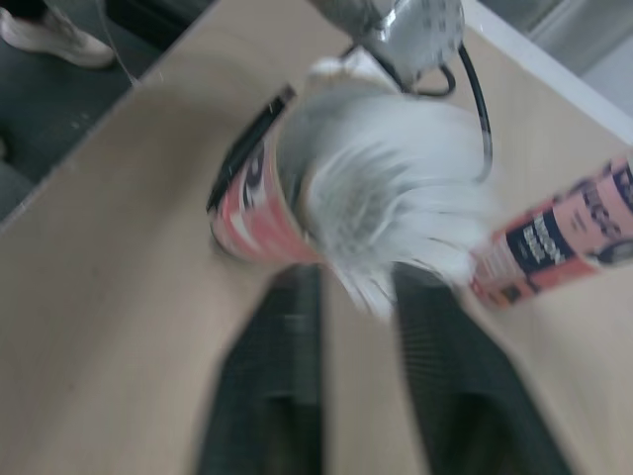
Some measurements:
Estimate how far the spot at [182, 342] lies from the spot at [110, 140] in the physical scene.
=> 13.5 cm
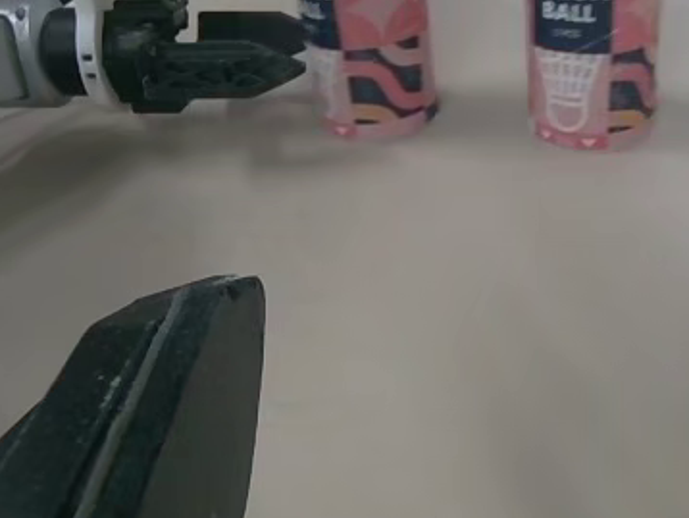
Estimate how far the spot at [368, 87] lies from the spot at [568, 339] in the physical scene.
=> 18.1 cm
